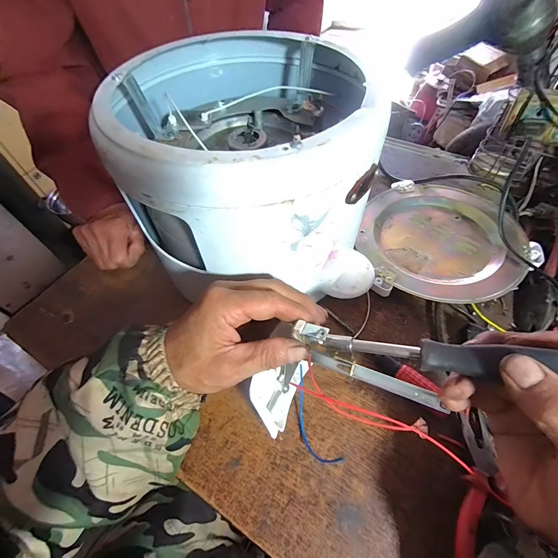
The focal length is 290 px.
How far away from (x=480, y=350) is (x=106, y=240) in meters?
0.399

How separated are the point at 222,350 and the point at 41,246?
4.936 ft

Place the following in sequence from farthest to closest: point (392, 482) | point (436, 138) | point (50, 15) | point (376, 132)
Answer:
point (436, 138), point (50, 15), point (392, 482), point (376, 132)

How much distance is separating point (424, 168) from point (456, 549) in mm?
510

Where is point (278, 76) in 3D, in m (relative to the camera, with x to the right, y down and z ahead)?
(0.000, -0.252, 0.361)

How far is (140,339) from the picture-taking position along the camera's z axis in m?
0.241

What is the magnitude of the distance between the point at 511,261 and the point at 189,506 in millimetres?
565

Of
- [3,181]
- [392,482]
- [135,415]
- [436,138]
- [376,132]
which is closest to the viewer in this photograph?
[135,415]

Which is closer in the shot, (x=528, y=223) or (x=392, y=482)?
(x=392, y=482)

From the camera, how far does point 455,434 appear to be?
26.8 centimetres

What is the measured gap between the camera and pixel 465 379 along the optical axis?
182 millimetres

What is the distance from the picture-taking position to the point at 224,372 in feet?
0.698

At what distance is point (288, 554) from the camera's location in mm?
233

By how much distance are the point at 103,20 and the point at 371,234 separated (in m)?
0.478

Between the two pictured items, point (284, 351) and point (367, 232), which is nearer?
point (284, 351)

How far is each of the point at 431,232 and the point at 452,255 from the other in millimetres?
46

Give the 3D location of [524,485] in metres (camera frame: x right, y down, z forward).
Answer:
(0.152, 0.128, 0.180)

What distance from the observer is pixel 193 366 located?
0.703 ft

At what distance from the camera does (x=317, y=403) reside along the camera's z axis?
0.295m

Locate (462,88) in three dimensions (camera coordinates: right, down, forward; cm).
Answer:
(101.0, -104.7, 160.1)

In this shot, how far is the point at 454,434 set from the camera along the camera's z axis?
0.268 meters

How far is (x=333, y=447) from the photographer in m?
0.274

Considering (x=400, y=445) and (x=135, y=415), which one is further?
(x=400, y=445)
